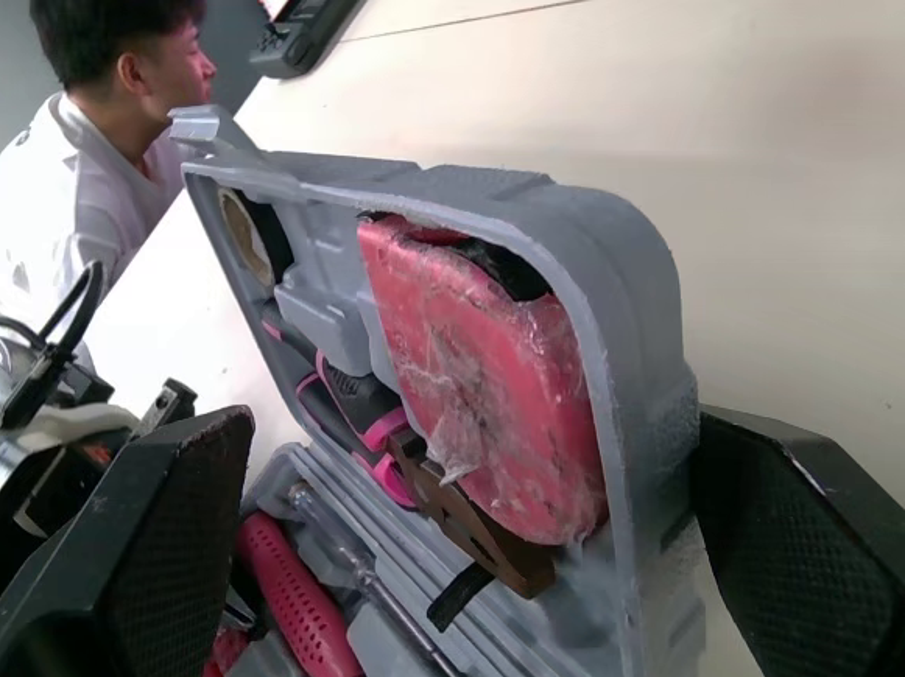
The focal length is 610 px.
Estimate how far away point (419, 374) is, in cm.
11.8
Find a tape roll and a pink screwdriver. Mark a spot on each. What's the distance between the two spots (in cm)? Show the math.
Tape roll: pixel (253, 224), depth ≈ 18.1 cm
Pink screwdriver: pixel (307, 615), depth ≈ 22.5 cm
Difference in the image plane ≈ 13.4 cm
Depth difference = 22.5 - 18.1 = 4.4 cm
Distance = √(difference in the image plane² + depth difference²) = √(13.4² + 4.4²) = 14.1 cm
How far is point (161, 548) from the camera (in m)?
0.07
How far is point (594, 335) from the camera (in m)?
0.07
